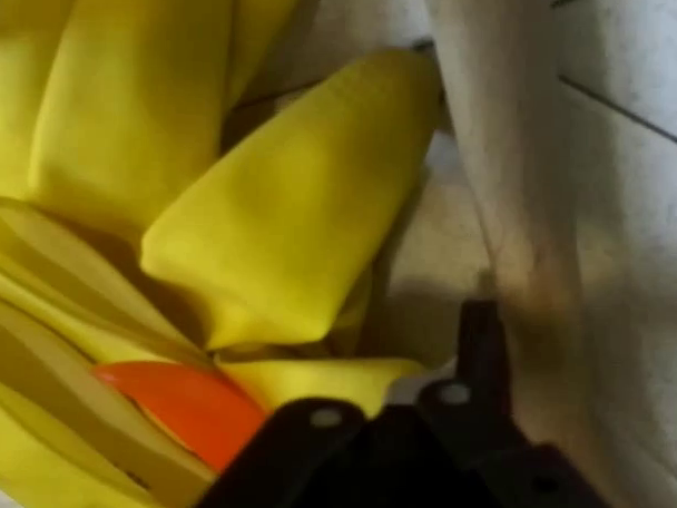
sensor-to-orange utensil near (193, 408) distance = 7.1 inches
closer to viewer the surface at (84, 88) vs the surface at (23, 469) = the surface at (84, 88)
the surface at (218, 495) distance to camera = 4.1 inches
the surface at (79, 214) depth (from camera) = 6.6 inches
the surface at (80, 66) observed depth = 5.9 inches
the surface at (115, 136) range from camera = 6.1 inches
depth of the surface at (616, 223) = 6.7 inches
